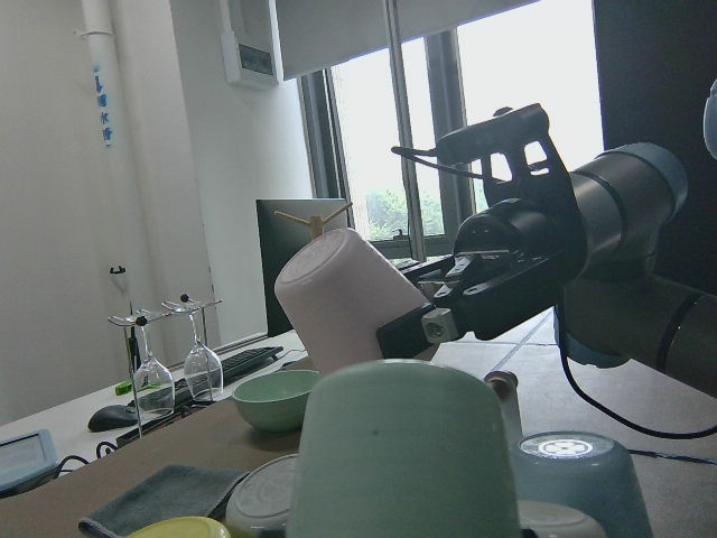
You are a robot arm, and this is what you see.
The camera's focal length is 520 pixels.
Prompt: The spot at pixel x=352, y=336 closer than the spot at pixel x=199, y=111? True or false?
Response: true

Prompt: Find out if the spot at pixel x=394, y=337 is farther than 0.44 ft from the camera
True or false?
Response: true

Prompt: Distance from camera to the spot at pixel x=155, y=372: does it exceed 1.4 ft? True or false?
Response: true

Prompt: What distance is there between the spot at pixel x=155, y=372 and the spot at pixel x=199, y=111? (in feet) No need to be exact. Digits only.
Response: 6

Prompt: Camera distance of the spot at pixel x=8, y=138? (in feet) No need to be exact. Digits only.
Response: 8

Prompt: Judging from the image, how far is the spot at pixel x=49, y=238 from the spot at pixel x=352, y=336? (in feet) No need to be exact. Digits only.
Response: 9

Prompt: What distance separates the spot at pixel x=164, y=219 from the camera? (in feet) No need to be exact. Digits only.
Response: 9

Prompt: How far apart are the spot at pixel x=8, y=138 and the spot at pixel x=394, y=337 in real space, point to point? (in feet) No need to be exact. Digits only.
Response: 9

